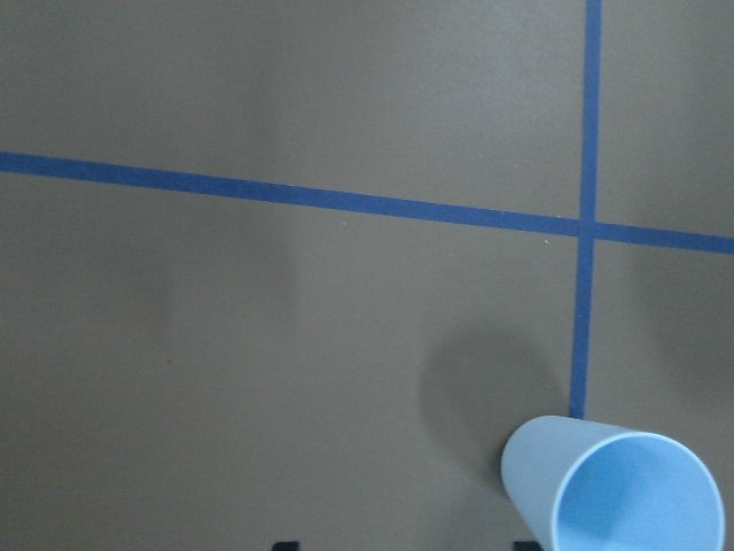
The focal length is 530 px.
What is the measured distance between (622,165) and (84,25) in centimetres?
30.9

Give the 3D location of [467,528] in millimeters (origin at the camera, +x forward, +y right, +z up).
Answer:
(296, 56, -139)

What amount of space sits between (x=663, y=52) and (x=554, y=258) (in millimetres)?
145

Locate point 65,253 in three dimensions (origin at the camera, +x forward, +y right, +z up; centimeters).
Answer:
(27.4, -15.5, 1.3)

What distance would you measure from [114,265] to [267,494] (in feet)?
0.474

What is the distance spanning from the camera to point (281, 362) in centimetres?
28.6

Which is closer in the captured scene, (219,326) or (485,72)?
(219,326)

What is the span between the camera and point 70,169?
0.903 ft

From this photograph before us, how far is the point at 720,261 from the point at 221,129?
0.302m

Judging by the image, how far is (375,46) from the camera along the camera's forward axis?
0.298 metres

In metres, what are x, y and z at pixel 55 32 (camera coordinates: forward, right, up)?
(0.276, -0.163, 0.128)

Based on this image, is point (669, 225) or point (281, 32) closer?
point (281, 32)

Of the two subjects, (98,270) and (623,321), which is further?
(623,321)

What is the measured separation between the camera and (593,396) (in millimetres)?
307

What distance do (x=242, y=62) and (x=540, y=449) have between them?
25.2 centimetres

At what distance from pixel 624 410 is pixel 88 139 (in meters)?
0.332

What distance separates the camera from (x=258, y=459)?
11.12 inches

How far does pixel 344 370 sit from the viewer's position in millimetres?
290

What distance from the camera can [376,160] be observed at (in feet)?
0.971

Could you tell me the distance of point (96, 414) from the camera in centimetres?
27.3

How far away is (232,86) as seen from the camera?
287mm
